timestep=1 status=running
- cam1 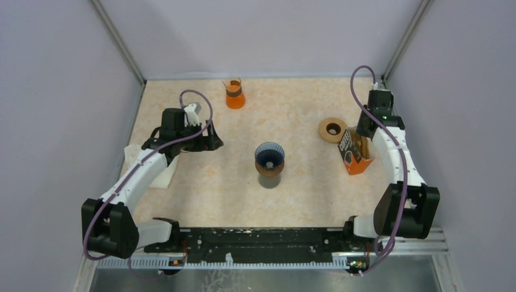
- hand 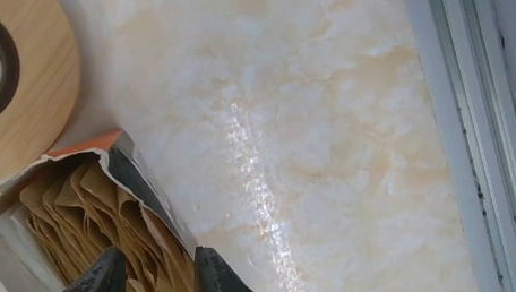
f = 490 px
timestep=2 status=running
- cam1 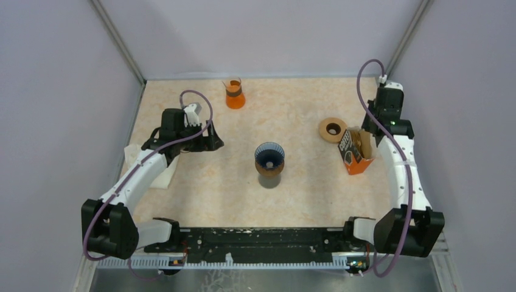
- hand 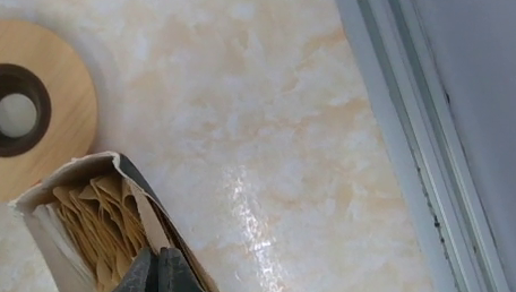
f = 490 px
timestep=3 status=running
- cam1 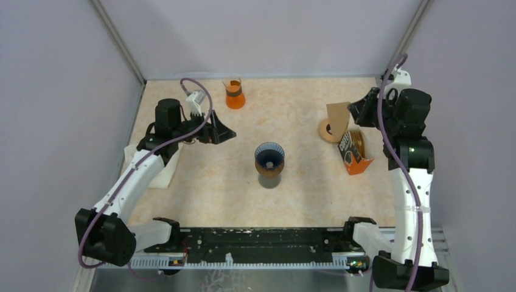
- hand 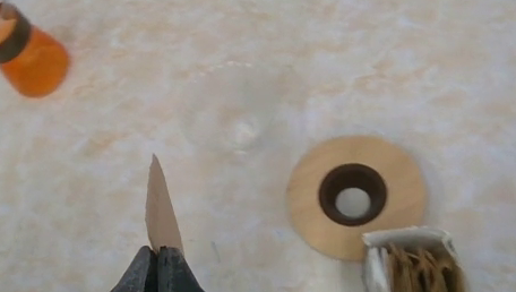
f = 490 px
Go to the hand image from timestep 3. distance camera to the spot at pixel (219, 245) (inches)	19.7
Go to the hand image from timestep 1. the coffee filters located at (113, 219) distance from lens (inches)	6.3
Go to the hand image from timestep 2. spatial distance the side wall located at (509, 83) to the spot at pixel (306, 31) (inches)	5.5
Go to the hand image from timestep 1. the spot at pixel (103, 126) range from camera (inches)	10.7
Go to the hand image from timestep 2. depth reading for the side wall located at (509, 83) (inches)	14.2
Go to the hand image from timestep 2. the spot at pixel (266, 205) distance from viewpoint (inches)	14.0
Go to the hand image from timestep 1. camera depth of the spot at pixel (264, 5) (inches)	11.3
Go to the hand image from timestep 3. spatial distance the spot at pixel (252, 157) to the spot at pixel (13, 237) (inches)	12.1
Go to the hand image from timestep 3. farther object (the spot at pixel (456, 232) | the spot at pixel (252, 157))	spot at pixel (252, 157)
